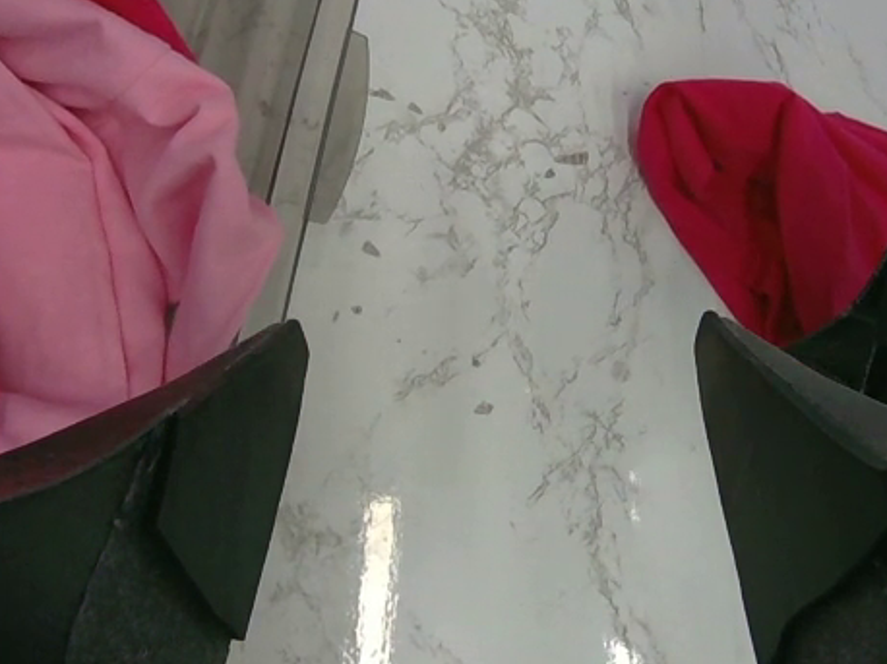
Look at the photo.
Would the gripper be described as being to the right of the red cloth located at column 789, row 198? Reply YES or NO. NO.
Taking the red cloth located at column 789, row 198 as the fixed target, in which direction, right or left, must the pink cloth located at column 91, row 136 travel within the frame? Right.
In terms of distance from the camera, is the pink cloth located at column 91, row 136 closer or farther than the red cloth located at column 789, row 198? Closer.
